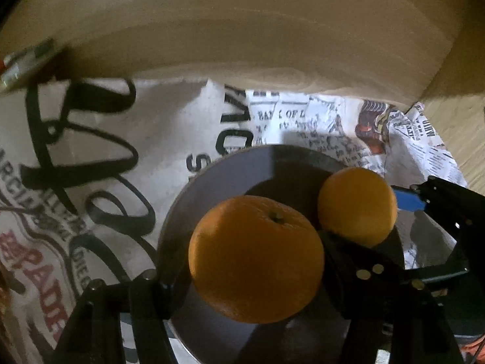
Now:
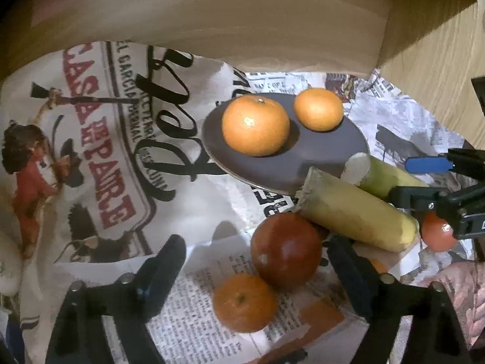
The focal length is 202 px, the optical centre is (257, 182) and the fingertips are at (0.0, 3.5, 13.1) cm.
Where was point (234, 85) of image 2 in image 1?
[223, 123]
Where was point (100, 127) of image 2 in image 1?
[12, 243]
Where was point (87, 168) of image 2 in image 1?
[23, 276]
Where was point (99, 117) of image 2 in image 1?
[6, 229]
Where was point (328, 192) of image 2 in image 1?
out of view
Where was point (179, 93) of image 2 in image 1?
[116, 158]
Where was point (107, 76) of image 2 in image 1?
out of view
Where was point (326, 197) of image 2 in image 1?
out of view
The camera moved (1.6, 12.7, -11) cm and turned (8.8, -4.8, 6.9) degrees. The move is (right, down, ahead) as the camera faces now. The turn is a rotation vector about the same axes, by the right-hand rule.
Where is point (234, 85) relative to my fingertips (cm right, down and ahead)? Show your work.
In image 1: (223, 123)
Lens distortion: too large to triangulate
Depth by eye ≈ 28.3 cm
Right of the camera ≈ -3.5 cm
Down from the camera ≈ -14.9 cm
Offset = (right, down, depth) - fingertips = (-3.5, -14.9, 28.3) - (0.0, 3.5, 13.1) = (-3.5, -18.4, 15.2) cm
Between the fingers? no
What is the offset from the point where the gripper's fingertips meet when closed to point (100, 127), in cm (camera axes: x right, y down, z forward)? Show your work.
In image 1: (12, 243)
Lens distortion: too large to triangulate
Depth by eye ≈ 16.3 cm
Right of the camera ≈ -17.0 cm
Down from the camera ≈ -5.9 cm
Offset = (right, down, depth) - fingertips = (-17.0, -5.9, 16.3) - (0.0, 3.5, 13.1) = (-17.0, -9.4, 3.2) cm
Between the fingers? no
